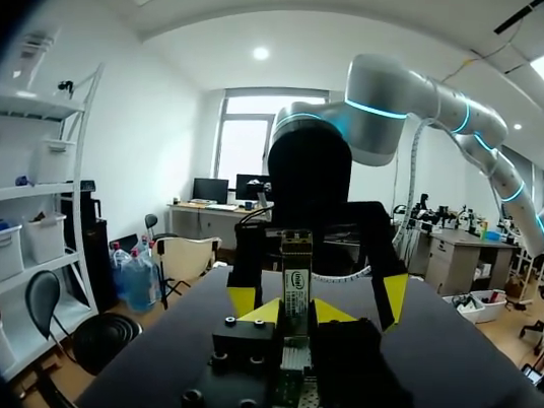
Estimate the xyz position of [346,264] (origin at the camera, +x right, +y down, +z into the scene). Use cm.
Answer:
(92.7, 75.4, 248.2)

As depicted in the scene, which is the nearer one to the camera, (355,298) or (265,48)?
(355,298)

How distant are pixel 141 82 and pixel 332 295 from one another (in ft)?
8.701

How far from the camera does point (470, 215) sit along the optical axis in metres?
1.928

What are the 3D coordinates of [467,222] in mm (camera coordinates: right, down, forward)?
(2601, 197, 1964)

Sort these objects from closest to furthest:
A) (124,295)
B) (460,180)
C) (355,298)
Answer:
(355,298) < (124,295) < (460,180)

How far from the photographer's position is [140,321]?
48.47 inches

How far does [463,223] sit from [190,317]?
319.0 cm

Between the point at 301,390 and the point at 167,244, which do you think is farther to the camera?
the point at 167,244

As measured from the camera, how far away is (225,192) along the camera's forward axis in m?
3.127

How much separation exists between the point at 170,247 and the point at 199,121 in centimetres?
257.2

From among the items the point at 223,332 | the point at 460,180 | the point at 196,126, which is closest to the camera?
the point at 223,332

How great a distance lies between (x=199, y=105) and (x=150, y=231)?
2.107m

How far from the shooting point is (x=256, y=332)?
0.081 m

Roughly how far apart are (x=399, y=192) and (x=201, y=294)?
2.993 meters

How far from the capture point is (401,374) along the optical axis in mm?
199

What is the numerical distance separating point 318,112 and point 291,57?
7.722 ft

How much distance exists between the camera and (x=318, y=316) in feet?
0.312

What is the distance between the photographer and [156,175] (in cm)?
243.1

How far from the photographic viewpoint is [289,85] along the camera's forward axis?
2.824 metres

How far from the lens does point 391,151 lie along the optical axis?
0.891 ft

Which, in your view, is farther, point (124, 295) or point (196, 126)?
point (196, 126)

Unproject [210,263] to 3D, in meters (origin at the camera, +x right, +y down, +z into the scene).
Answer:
(-0.450, 0.418, 1.456)
